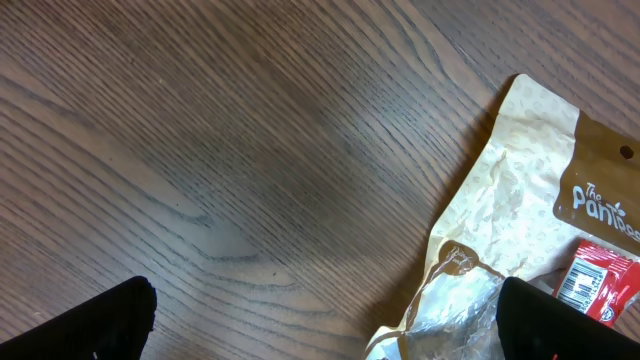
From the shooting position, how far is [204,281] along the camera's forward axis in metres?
0.203

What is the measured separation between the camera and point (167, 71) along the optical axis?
17.3cm

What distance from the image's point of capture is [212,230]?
19.5 centimetres

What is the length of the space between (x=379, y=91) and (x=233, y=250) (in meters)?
0.127

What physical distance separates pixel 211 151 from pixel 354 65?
0.303 feet

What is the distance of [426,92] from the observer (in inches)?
7.01

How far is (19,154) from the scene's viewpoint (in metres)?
0.182

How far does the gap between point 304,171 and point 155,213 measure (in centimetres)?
9.2

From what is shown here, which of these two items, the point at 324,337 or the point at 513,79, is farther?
the point at 324,337

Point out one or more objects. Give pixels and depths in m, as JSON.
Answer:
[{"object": "snack pouch", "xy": [520, 230], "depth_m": 0.175}]

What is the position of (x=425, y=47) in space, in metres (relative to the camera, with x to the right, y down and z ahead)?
(0.056, -0.071, 0.173)

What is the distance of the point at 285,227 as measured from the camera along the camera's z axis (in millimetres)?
195

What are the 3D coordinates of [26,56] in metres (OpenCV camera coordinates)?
(-0.155, -0.066, 0.169)

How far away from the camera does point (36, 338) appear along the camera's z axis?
6.1cm

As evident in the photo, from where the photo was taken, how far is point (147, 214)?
0.192 metres

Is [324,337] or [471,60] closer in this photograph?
[471,60]

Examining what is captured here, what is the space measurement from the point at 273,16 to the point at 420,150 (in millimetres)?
108

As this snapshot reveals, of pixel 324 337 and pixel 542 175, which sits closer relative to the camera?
pixel 542 175
